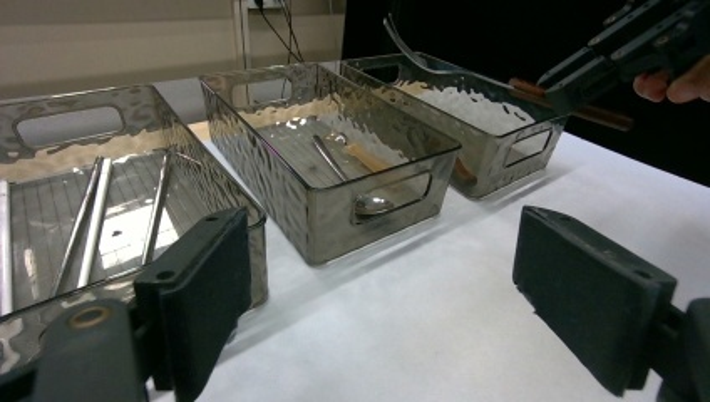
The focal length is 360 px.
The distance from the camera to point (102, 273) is 26.4 cm.
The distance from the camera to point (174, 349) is 6.4 cm.
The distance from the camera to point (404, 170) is 28.4 cm.
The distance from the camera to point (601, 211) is 38.9 cm.
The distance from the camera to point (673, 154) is 71.5 cm.
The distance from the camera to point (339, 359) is 23.0 cm.
